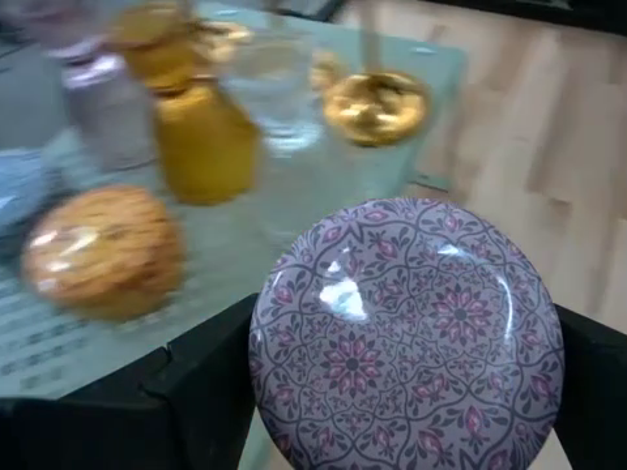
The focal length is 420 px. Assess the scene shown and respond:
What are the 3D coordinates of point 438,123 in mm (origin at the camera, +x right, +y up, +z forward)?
(80, 71, 263)

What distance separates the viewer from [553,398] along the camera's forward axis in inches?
2.86

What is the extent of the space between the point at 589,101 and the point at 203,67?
0.427 meters

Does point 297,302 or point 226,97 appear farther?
point 226,97

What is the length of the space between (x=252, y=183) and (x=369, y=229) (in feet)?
0.578

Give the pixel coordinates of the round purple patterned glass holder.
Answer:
(406, 332)

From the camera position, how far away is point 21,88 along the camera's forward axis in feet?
7.484

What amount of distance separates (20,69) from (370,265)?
2.892m

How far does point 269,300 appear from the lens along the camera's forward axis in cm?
8.5

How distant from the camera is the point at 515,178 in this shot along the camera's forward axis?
402 millimetres

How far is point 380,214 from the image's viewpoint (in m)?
0.087

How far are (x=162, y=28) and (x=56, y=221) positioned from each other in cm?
10.2

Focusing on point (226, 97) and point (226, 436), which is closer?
point (226, 436)

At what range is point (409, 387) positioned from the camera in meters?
0.075

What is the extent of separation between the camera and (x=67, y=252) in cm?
19.7

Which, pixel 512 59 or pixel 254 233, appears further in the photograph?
pixel 512 59

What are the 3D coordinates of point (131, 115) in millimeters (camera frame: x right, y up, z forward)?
(-110, 73, 270)

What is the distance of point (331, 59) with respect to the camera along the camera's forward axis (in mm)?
303
